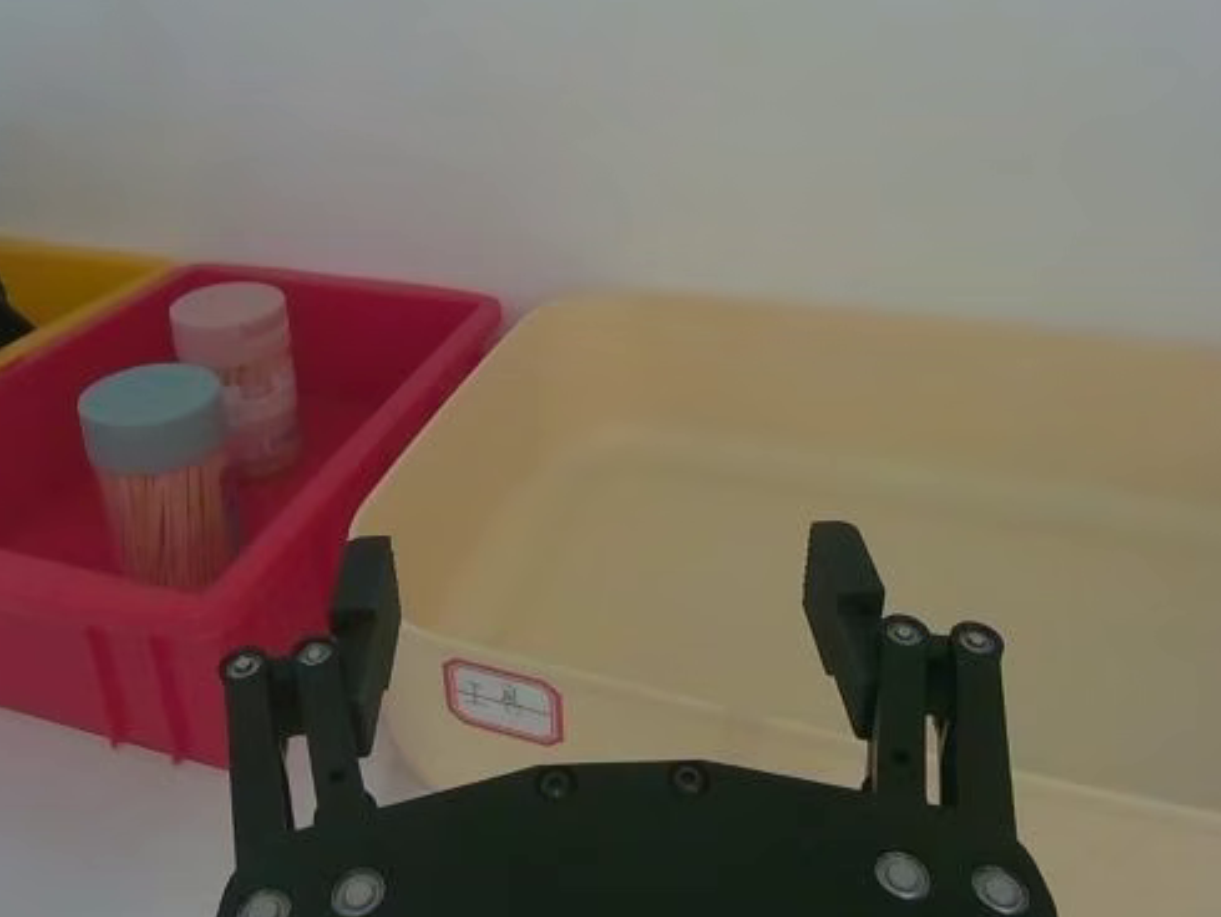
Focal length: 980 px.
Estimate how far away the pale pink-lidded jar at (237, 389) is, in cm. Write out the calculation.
Actual size ≈ 8.3 cm
Edge pixels: (225, 285), (248, 471)
Size in the image = √((248 − 225)² + (471 − 285)²) = 187 px
Depth = focal length × actual size / size in the image = 980 × 8.3 / 187 = 43.5 cm
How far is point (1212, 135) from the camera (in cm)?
37.3
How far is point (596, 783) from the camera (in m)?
0.113
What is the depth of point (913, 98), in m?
0.397
